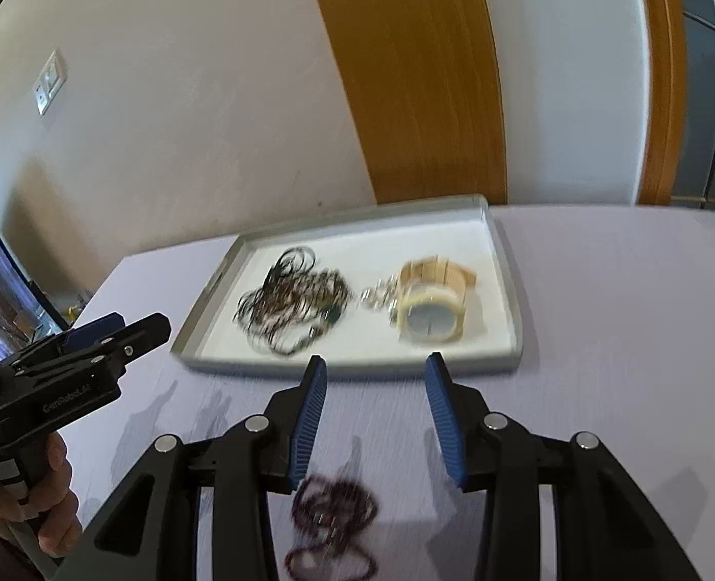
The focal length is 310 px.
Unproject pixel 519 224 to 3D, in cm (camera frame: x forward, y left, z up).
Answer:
(29.8, -17.1, 7.0)

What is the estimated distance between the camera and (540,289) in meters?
0.233

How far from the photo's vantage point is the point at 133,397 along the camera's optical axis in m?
0.270

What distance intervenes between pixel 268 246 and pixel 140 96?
335 mm

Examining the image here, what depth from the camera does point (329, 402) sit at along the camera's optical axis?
218 mm

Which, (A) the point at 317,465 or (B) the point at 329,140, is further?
(B) the point at 329,140

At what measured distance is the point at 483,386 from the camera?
193mm

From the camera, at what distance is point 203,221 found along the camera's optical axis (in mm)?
488

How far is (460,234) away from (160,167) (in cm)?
47.5

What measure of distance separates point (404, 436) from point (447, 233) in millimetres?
211

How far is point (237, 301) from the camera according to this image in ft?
1.086

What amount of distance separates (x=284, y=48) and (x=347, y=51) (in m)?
0.079

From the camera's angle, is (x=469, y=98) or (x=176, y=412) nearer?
(x=176, y=412)

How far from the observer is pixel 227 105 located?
0.332 meters

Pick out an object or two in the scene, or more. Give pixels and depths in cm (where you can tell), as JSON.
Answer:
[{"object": "dark screen", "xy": [4, 308]}, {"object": "cream bracelet", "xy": [433, 303]}, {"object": "grey tray", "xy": [505, 280], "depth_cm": 22.7}, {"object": "small silver chain", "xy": [377, 299]}, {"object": "dark red bead necklace", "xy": [334, 534]}]

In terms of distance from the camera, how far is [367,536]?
14.2 cm

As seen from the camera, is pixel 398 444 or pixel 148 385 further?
pixel 148 385

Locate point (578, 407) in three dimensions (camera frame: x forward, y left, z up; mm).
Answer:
(157, -142, -77)
